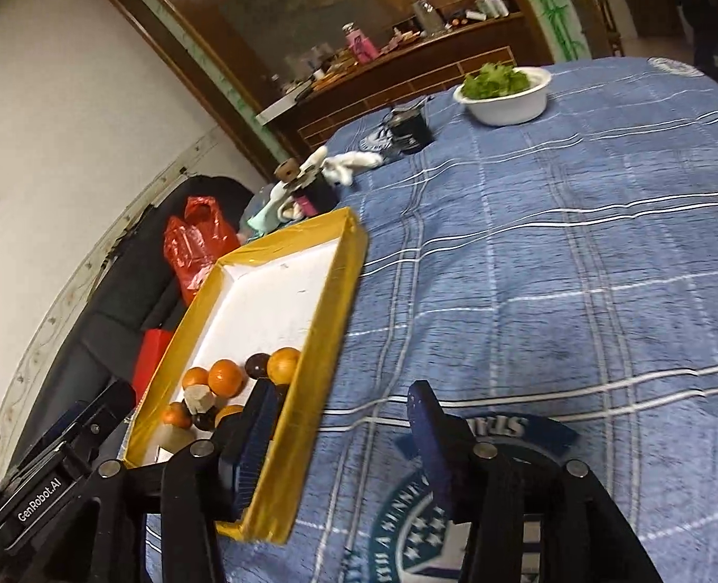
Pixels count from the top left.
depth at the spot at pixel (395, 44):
1012mm
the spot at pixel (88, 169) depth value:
1013mm
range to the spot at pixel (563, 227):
219mm
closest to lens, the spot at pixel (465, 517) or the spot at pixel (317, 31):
the spot at pixel (465, 517)
